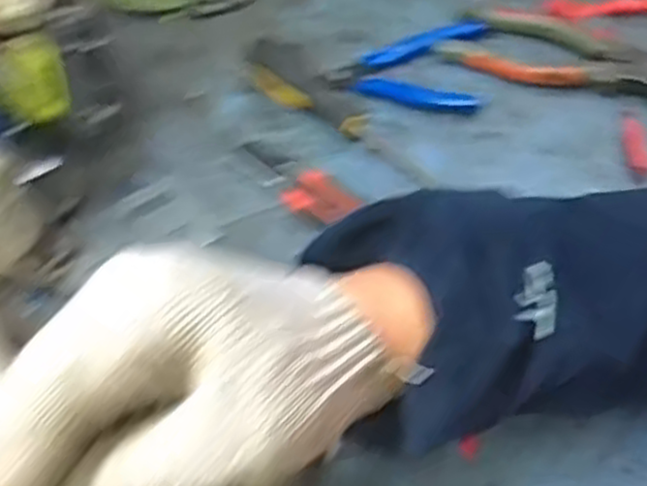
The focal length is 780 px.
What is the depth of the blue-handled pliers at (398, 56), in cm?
56.0
